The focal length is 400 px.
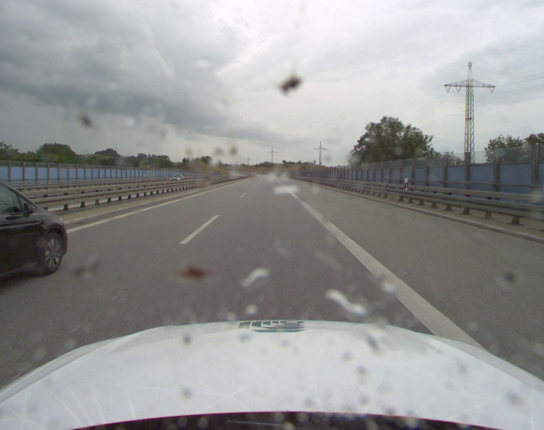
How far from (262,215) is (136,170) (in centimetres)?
5591

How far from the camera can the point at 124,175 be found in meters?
60.4

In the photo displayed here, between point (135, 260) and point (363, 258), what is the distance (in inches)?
159

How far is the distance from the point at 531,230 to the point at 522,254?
2.92 meters

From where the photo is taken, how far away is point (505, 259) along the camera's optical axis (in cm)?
695

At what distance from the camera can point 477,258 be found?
7056mm

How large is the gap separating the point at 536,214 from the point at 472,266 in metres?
4.34

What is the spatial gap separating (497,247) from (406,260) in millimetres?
2408

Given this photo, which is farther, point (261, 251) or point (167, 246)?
point (167, 246)

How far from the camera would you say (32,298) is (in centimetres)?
509

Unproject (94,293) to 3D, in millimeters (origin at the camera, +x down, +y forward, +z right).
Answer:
(978, 5264, -2289)

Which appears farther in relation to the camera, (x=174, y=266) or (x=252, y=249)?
(x=252, y=249)

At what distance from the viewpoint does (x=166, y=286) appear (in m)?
5.63

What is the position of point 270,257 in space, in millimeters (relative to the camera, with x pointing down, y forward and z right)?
(735, 7335, -25)

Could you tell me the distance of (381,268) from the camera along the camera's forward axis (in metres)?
6.45

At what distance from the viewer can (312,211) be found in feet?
52.6

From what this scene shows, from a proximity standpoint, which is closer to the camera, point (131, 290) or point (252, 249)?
point (131, 290)

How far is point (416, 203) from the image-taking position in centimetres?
1808

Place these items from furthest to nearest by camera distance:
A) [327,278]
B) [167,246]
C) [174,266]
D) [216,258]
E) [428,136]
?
[428,136]
[167,246]
[216,258]
[174,266]
[327,278]

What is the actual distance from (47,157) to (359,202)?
6765cm

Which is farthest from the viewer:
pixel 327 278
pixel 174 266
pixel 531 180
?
pixel 531 180

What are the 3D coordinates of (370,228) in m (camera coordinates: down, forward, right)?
(0.33, 10.80, 2.62)

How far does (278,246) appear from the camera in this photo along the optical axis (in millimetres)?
8332
